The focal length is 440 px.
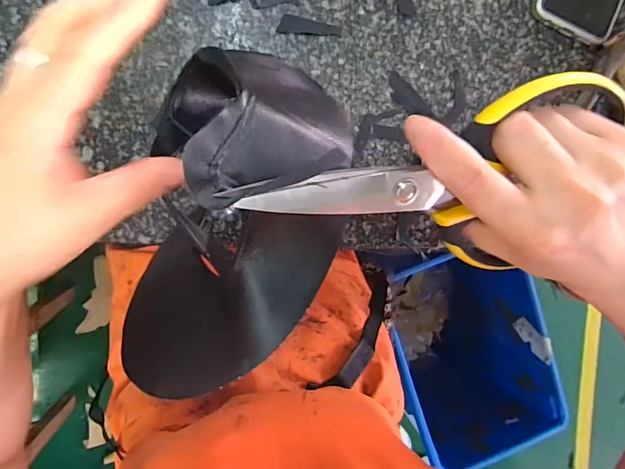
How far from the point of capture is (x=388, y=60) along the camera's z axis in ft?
1.25

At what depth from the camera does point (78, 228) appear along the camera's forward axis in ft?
0.64

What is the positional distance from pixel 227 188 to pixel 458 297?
975 mm

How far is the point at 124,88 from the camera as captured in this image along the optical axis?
0.34 metres

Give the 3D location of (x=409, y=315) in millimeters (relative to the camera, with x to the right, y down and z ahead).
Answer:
(249, 208, 1139)

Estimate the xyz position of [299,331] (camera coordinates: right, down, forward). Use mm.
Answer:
(-15, 108, 488)

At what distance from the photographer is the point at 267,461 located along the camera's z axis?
0.896ft

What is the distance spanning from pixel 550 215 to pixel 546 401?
817 millimetres

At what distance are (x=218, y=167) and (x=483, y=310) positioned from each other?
0.92 m

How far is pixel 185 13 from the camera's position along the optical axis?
13.70 inches

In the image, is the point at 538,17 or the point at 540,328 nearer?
the point at 538,17

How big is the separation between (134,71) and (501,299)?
0.81 metres

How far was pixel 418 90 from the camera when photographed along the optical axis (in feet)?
1.28

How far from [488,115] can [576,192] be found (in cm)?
5.3

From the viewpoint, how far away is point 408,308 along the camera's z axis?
3.709ft

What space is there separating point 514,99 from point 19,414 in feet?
1.17

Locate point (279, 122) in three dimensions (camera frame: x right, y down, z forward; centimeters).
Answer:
(-1.5, -5.0, 19.7)

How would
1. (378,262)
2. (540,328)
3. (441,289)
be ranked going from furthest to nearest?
1. (441,289)
2. (540,328)
3. (378,262)

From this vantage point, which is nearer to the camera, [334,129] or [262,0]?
[334,129]

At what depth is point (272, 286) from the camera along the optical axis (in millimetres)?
220

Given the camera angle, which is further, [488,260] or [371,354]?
[371,354]

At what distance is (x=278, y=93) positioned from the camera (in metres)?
0.22

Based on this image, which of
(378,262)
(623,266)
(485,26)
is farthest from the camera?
(378,262)
